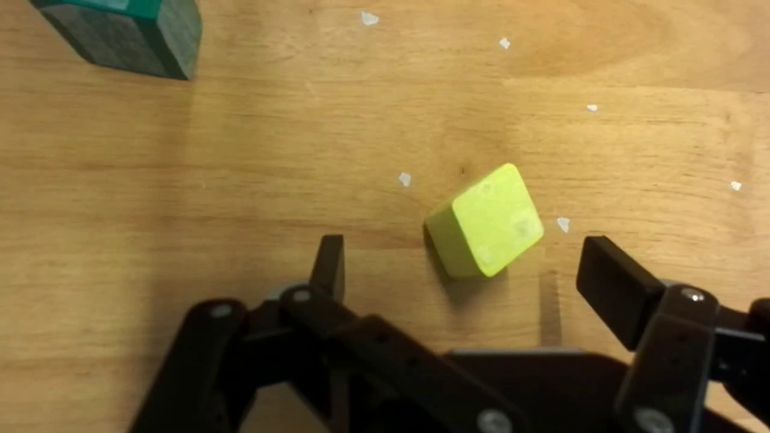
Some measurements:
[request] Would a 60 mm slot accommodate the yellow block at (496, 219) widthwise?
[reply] Yes.
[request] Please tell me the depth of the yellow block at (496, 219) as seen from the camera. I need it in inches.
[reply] It's 5.7 in away.
